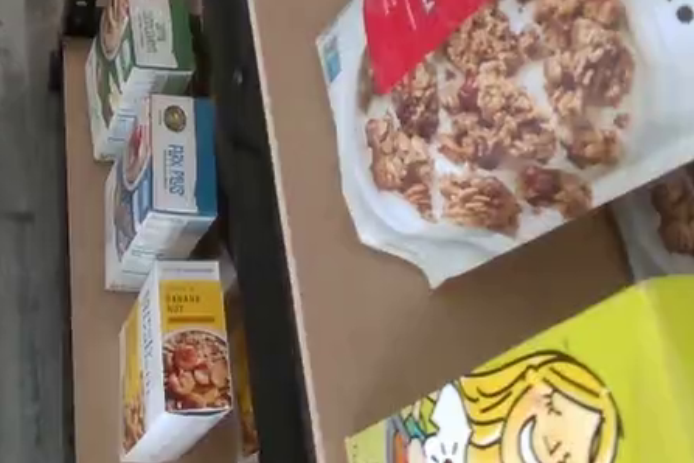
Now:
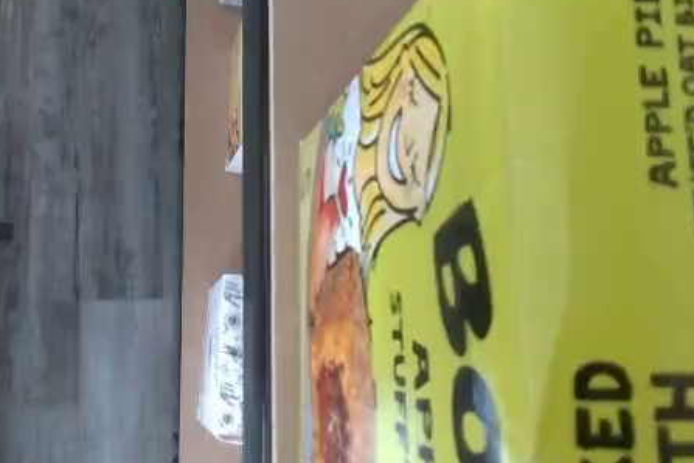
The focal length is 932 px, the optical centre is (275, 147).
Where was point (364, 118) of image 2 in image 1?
[473, 422]
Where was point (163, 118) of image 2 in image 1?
[47, 412]
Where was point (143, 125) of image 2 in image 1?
[26, 421]
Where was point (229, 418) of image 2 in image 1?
out of view
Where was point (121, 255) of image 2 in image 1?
out of view
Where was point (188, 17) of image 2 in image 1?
[73, 307]
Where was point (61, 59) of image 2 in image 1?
out of view
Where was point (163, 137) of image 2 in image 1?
[47, 432]
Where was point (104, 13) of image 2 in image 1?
out of view
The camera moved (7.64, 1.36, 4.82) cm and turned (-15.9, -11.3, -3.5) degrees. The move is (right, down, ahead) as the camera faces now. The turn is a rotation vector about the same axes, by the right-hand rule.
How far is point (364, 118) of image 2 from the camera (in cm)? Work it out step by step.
Same point in image 1: (473, 422)
Lens distortion: small
Without the rotation = (473, 422) rotated by (15.9, 11.3, 3.5) degrees = (653, 181)
Disparity in x = 653 - 364 = 289 px
Pixels from centre = 653 - 275 = 378 px
Depth = (focal length × move right - pixels from centre × move ahead) / disparity = (932 × 7.64 - 378 × 4.82) / 289 = (7120.48 - 1821.96) / 289 = 5298.52 / 289 = 18.3 cm
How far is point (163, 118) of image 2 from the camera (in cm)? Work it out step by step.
Same point in image 1: (47, 412)
Lens distortion: small
Without the rotation = (47, 412) rotated by (15.9, 11.3, 3.5) degrees = (234, 134)
Disparity in x = 234 - 163 = 71 px
Pixels from centre = 234 - 275 = -41 px
Depth = (focal length × move right - pixels from centre × move ahead) / disparity = (932 × 7.64 - (-41) × 4.82) / 71 = (7120.48 - (-197.62)) / 71 = 7318.1 / 71 = 103.1 cm
